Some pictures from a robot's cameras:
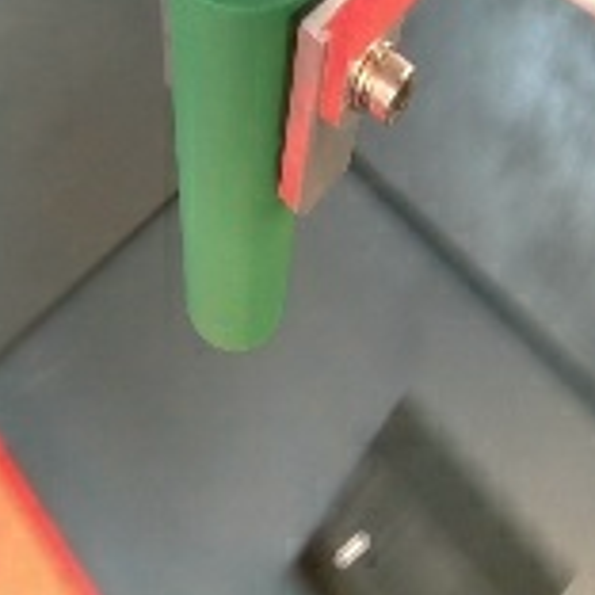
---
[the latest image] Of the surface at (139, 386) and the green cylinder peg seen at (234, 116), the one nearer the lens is the green cylinder peg seen at (234, 116).
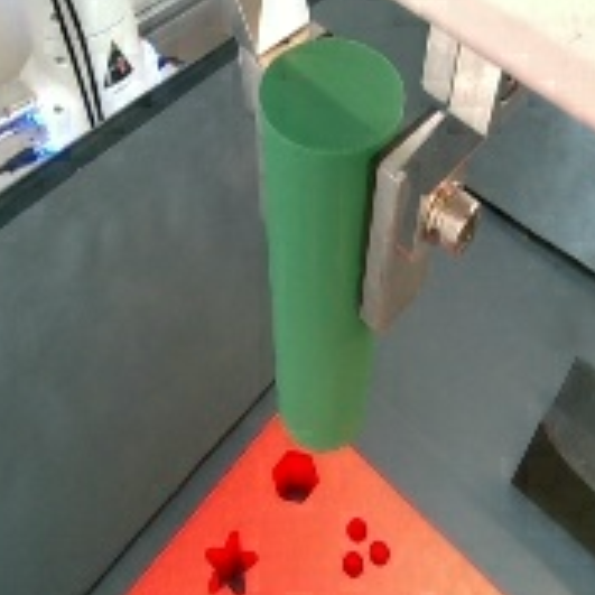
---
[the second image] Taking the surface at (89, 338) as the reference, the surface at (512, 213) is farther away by 20.3 cm.
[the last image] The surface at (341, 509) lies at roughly 38.8 cm from the camera.
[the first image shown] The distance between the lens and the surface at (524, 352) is 47.5 cm.
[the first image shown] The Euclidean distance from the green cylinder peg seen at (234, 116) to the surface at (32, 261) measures 31.9 cm.
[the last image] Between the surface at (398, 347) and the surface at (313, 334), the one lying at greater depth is the surface at (398, 347).
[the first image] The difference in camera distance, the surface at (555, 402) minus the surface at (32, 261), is 6.9 cm.
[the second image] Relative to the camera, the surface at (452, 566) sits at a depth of 36.3 cm.
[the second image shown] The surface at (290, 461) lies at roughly 41.6 cm from the camera.
